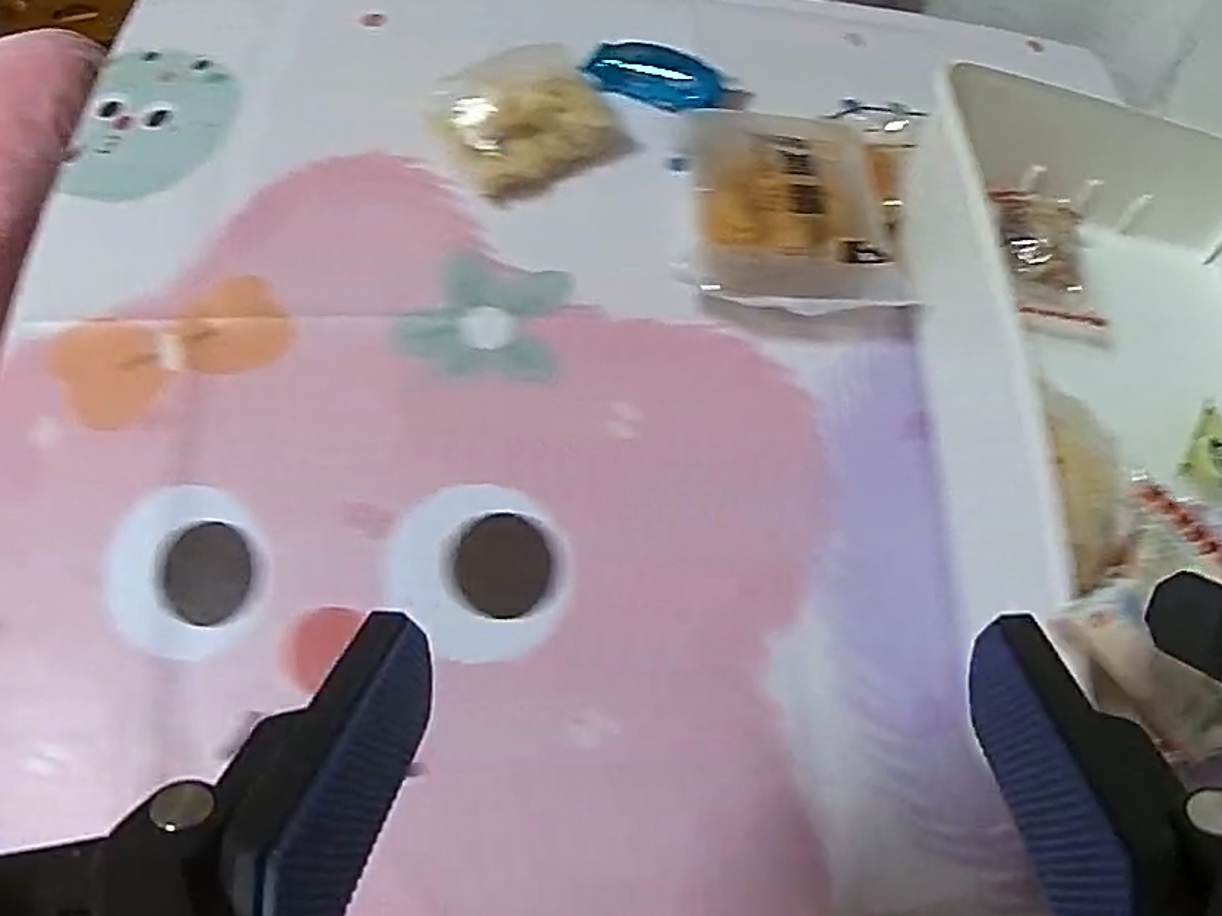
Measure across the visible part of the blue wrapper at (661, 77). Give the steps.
True size: about 8.0 cm
Edge pixels: (590, 54), (734, 101)
Size in pixels = sqrt((734 - 590)^2 + (101 - 54)^2) = 151 px
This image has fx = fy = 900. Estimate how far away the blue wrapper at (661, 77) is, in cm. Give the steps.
Depth = focal length * true size / size in pixels = 900 * 8.0 / 151 = 47.7 cm
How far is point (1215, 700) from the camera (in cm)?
23.7
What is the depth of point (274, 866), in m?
0.069
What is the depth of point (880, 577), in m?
0.348
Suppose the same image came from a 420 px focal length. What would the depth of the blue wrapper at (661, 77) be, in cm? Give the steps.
Depth = focal length * true size / size in pixels = 420 * 8.0 / 151 = 22.3 cm
